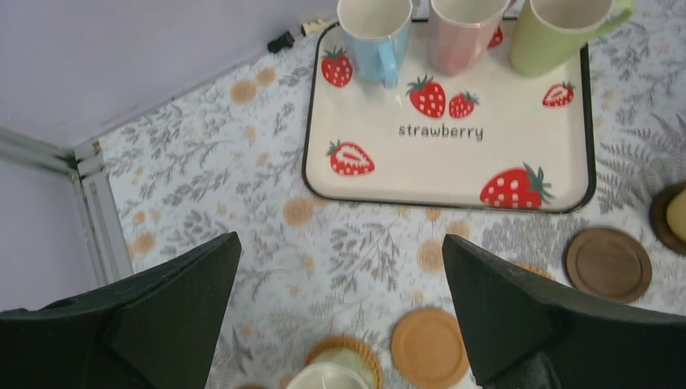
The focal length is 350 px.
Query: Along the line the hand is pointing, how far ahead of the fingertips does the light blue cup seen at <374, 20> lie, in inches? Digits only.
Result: 13.7
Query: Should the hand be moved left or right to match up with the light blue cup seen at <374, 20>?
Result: right
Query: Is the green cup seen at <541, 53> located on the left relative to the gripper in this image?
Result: No
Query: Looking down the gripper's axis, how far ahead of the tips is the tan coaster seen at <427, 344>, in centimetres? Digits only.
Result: 4.7
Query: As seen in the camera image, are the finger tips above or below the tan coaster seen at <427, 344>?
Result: Above
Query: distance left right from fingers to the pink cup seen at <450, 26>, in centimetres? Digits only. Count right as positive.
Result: 11.4
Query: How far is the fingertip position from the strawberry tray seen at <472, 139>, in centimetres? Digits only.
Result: 35.5
